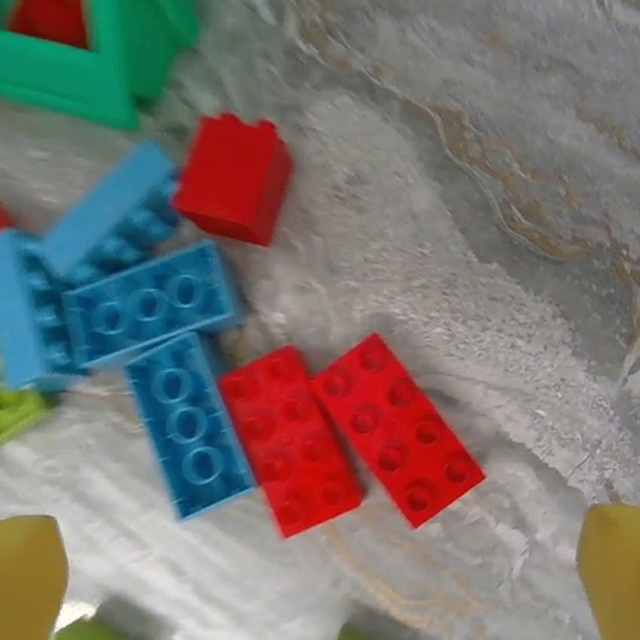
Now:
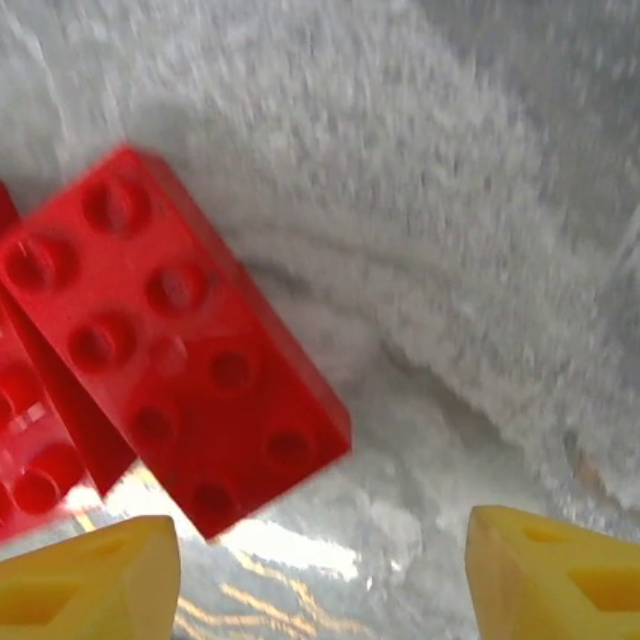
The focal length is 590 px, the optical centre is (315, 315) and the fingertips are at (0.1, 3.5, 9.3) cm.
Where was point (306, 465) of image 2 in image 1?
[464, 483]
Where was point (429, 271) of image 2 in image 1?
[519, 392]
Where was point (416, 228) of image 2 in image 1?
[510, 371]
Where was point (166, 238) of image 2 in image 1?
[395, 372]
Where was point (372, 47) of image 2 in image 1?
[482, 287]
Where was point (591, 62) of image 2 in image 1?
[590, 290]
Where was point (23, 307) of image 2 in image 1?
[327, 405]
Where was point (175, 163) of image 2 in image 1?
[387, 340]
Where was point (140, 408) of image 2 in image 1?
[383, 452]
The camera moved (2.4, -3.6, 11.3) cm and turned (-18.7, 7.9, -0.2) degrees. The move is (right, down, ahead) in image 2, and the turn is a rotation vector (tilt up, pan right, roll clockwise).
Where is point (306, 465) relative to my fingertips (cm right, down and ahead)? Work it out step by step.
Same point in image 1: (464, 483)
Lens distortion: small
With the camera's turn undone = (464, 483) rotated by (18.7, -7.9, 0.2) degrees = (375, 285)
Disparity in y = 285 − 465 = -180 px
Pixels from centre = 285 − 315 = -30 px
Depth = (focal length × move down − pixels from centre × move ahead) / disparity = (590 × (-3.6) − (-30) × 11.3) / (-180) = (-2124 − (-339)) / (-180) = -1785 / (-180) = 9.9 cm
Right of the camera = (x − centre x) × depth / focal length = (306 − 315) × 9.9 / 590 = -0.2 cm
Down from the camera = (y − centre y) × depth / focal length = (465 − 315) × 9.9 / 590 = 2.5 cm
Offset = (right, down, depth) − fingertips = (-0.2, 2.5, 9.9) − (0.1, 3.5, 9.3) = (-0.3, -1.0, 0.6) cm
Between the fingers? maybe
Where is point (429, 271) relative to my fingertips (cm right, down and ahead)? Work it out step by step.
Same point in image 1: (519, 392)
Lens distortion: small
With the camera's turn undone = (519, 392) rotated by (18.7, -7.9, 0.2) degrees = (433, 198)
Disparity in y = 198 − 271 = -73 px
Pixels from centre = 198 − 315 = -117 px
Depth = (focal length × move down − pixels from centre × move ahead) / disparity = (590 × (-3.6) − (-117) × 11.3) / (-73) = (-2124 − (-1322.1)) / (-73) = -801.9 / (-73) = 11.0 cm
Right of the camera = (x − centre x) × depth / focal length = (429 − 315) × 11.0 / 590 = 2.1 cm
Down from the camera = (y − centre y) × depth / focal length = (271 − 315) × 11.0 / 590 = -0.8 cm
Offset = (right, down, depth) − fingertips = (2.1, -0.8, 11.0) − (0.1, 3.5, 9.3) = (2.0, -4.3, 1.7) cm
Between the fingers? no
